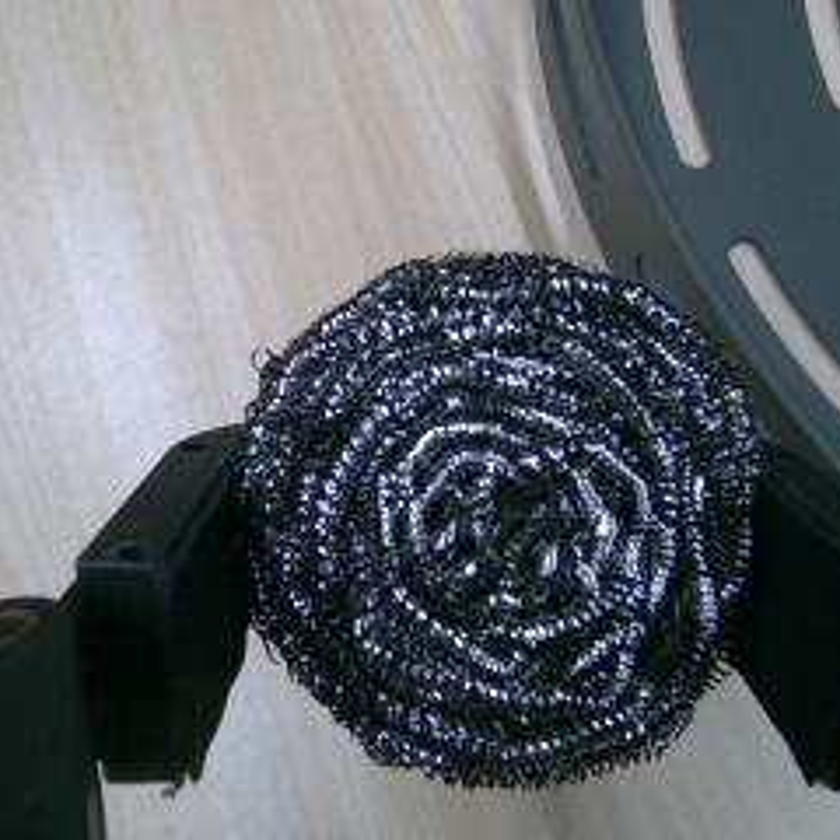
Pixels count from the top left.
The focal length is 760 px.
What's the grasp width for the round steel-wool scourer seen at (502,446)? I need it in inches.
1.8 inches
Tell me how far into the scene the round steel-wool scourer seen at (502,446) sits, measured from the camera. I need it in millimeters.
66 millimeters
